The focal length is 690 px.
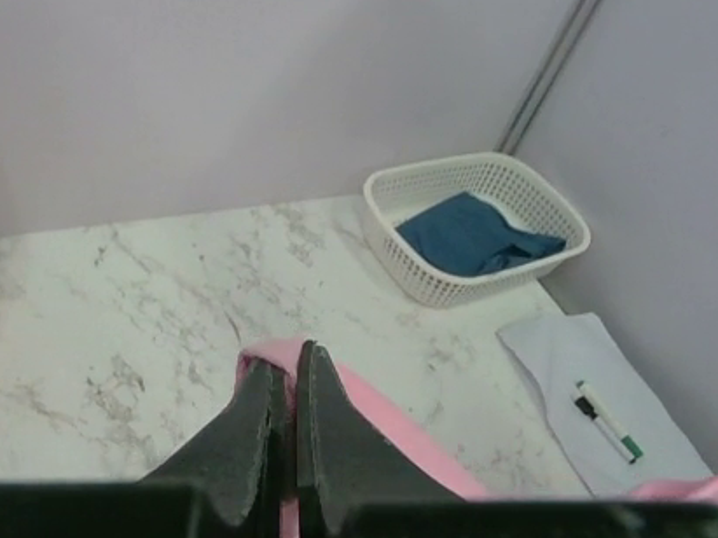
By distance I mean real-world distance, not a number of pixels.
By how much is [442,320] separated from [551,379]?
6.59 inches

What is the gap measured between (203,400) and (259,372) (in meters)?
0.70

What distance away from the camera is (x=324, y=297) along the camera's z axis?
0.95m

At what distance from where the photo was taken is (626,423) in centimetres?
96.1

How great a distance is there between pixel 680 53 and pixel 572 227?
296mm

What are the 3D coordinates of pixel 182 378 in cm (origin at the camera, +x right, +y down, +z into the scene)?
(-20.8, 12.9, 79.3)

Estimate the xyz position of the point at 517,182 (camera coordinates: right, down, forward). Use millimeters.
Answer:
(268, -147, 1191)

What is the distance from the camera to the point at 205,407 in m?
0.78

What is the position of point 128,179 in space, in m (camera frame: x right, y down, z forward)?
(-0.306, -0.119, 0.886)

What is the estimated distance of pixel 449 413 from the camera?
34.68 inches

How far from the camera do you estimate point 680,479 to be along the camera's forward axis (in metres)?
0.92

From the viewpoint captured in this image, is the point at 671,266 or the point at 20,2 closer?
the point at 20,2

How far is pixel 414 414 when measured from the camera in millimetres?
862

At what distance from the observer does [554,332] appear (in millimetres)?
1030

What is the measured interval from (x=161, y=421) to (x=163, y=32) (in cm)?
43.8

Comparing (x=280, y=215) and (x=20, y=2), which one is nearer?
(x=20, y=2)

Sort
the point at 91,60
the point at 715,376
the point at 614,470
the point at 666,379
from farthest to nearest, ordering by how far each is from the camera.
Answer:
the point at 666,379 > the point at 715,376 > the point at 614,470 > the point at 91,60

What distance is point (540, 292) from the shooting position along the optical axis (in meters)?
1.10

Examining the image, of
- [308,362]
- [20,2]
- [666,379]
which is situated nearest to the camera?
[308,362]

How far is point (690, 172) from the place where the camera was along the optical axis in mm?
961

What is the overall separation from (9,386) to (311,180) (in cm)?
53.3

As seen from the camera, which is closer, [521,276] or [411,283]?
[411,283]

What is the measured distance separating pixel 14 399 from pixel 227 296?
0.965 feet
